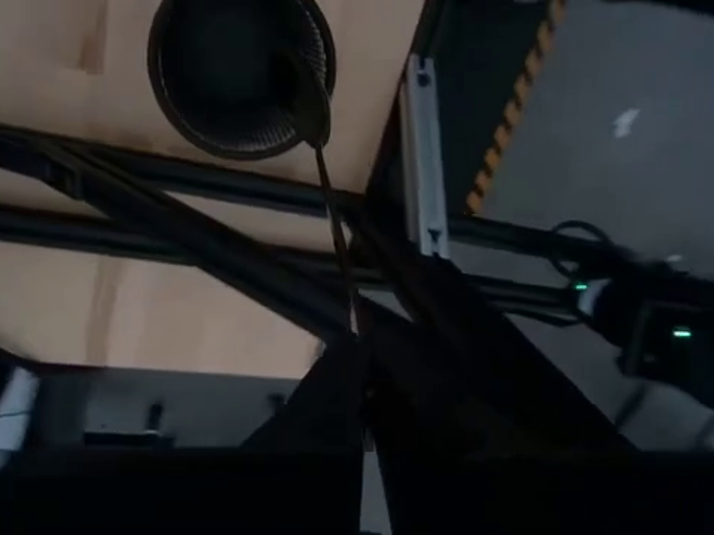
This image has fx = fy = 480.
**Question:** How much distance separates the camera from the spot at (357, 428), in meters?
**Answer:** 0.064

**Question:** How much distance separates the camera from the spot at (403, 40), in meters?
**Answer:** 0.351

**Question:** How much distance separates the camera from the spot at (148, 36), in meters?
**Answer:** 0.298

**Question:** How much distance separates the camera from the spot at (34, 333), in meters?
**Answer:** 0.362

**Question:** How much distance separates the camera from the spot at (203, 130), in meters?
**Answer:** 0.300

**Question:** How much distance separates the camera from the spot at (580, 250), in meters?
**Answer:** 0.471

